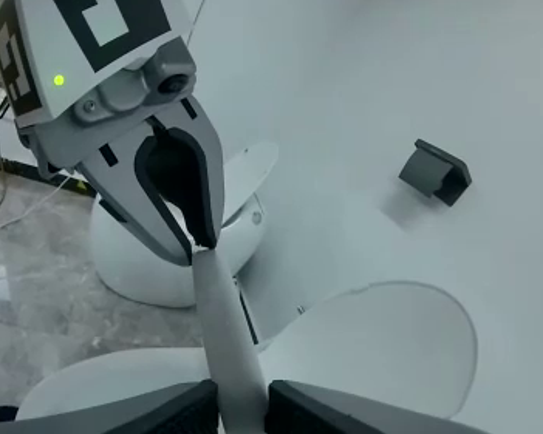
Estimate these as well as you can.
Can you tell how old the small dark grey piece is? No, I can't tell its age from this photo.
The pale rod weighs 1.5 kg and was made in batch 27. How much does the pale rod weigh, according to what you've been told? I've been told the pale rod weighs 1.5 kg.
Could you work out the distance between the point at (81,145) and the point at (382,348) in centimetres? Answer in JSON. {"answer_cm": 47.6}
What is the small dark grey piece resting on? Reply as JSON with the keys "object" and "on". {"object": "small dark grey piece", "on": "white surface"}
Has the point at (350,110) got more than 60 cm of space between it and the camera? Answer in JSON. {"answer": true}
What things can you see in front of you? I can see another gripper with black and white markers and a green light, a pale rod, a small dark grey hollow piece, some rounded white shapes, and a white surface beside a grey floor.
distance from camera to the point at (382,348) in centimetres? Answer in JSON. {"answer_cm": 35.7}
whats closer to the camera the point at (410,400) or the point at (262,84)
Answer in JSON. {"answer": "point at (410,400)"}
